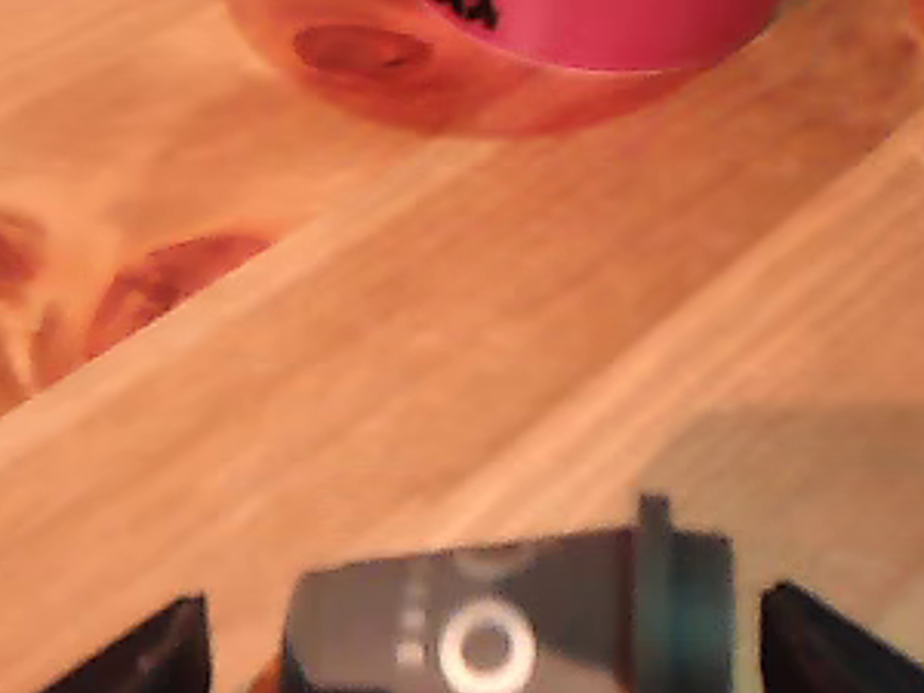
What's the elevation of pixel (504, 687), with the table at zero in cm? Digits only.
3.0
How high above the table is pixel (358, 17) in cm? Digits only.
0.0
